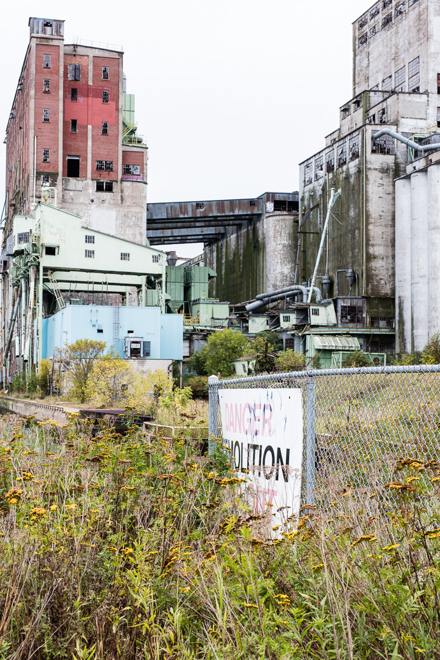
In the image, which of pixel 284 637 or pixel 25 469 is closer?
pixel 284 637

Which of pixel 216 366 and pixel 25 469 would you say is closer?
pixel 25 469

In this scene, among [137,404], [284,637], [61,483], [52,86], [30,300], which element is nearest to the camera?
[284,637]

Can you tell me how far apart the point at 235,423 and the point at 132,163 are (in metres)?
57.4

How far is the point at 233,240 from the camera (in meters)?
79.6

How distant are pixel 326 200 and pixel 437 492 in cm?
6082

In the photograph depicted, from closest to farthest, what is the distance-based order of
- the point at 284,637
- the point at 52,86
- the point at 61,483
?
the point at 284,637, the point at 61,483, the point at 52,86

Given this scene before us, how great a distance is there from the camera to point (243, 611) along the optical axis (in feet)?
11.4

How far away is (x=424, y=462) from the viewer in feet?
13.7

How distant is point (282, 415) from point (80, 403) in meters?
28.5

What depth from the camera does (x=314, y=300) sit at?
6264cm

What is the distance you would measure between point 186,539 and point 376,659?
1897 mm

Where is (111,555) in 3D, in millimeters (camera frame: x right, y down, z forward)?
(-697, 1445, 4318)

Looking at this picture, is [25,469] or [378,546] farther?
[25,469]

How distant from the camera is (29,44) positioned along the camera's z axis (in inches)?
2319

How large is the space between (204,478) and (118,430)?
6.23 meters

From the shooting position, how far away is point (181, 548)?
4489 mm

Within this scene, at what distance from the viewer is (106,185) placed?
59.6 meters

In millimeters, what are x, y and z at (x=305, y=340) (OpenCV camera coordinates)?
(6944, 860, 55253)

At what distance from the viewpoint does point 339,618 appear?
3.37 m

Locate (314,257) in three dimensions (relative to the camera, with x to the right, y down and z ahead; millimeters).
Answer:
(9253, -7101, 66397)

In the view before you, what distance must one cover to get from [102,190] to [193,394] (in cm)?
2352

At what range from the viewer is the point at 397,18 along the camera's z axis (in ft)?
211
